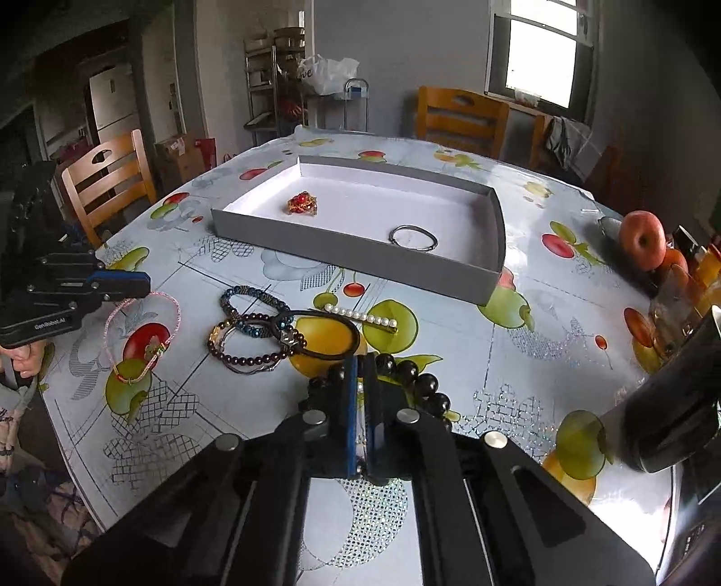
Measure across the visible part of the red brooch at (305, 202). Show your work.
True size: about 3.7 cm
Opposite edges: (286, 202), (317, 203)
Size in the image = sqrt((317 - 286)^2 + (203 - 202)^2) = 31 px
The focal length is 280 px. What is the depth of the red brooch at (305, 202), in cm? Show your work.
Depth = focal length * true size / size in the image = 280 * 3.7 / 31 = 33.4 cm
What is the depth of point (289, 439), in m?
0.071
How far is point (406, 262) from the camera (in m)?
0.219
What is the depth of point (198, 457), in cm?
5.9
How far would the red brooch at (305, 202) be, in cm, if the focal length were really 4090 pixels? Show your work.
Depth = focal length * true size / size in the image = 4090 * 3.7 / 31 = 488.2 cm
